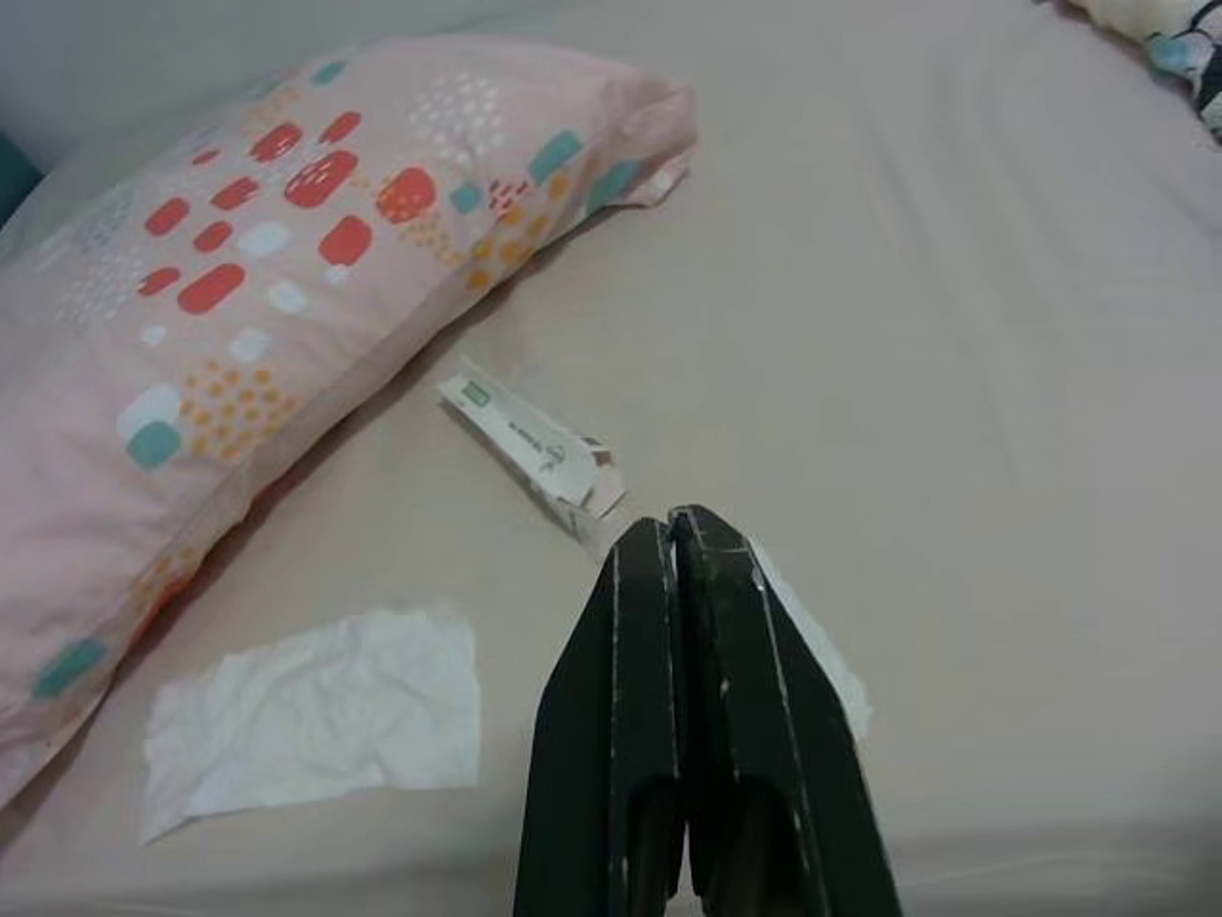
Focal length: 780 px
**Question:** will need to grip the white tissue at pixel (314, 719), how wide is it
Measure in meters. Digits only.
**Answer:** 0.091

**Question:** Estimate the distance from the camera to the small crumpled wrapper at pixel (533, 436). Measure in meters. Digits only.
**Answer:** 0.430

**Question:** How far from the camera would you say the white tissue at pixel (314, 719) is, in meters? Digits only.
**Answer:** 0.402

